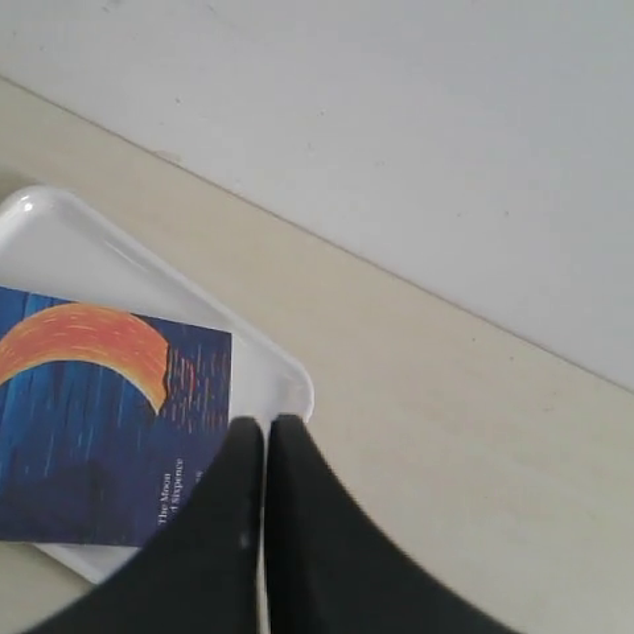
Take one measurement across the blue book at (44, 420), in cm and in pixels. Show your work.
Real size: about 14.4 cm
Edge pixels: (21, 540), (68, 302)
Size in pixels = sqrt((68 - 21)^2 + (540 - 302)^2) = 243 px
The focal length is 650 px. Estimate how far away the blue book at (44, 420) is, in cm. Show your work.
Distance from the camera = focal length * real size / size in pixels = 650 * 14.4 / 243 = 38.5 cm
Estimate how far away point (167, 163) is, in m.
0.523
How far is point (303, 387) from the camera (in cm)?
48.8
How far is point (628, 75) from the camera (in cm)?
35.2
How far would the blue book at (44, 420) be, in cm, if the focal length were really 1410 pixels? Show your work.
Distance from the camera = focal length * real size / size in pixels = 1410 * 14.4 / 243 = 83.6 cm
